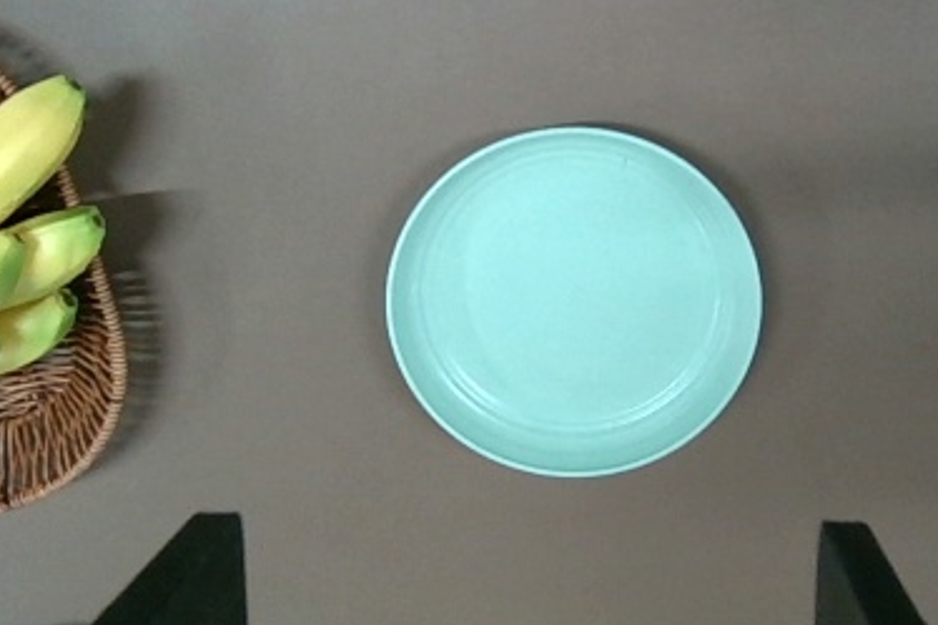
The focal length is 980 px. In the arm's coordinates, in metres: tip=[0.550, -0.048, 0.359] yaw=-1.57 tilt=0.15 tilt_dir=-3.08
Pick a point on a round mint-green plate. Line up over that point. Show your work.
Round mint-green plate: pixel (573, 279)
Where the gripper would land: (567, 165)
Gap right in the picture: about 0.001 m
Gap up in the picture: about -0.065 m
Picture right, in the arm's axes = (cos(yaw), sin(yaw)) = (cos(-1.57), sin(-1.57)) = (0.001, -1.000)
Picture up, in the arm's axes = (-sin(yaw), cos(yaw)) = (1.000, 0.001)
Move = gap right * picture right + gap up * picture up = 0.001 * (0.001, -1.000) + (-0.065) * (1.000, 0.001) = (-0.065, -0.001) m
Target = tip + move = (0.550, -0.048) + (-0.065, -0.001) = (0.485, -0.049) m
Distance to move = sqrt((-0.065)^2 + (-0.001)^2) = 0.065 m
Lined up before the move (within 0.02 m)? 0.065 >= 0.02, so no
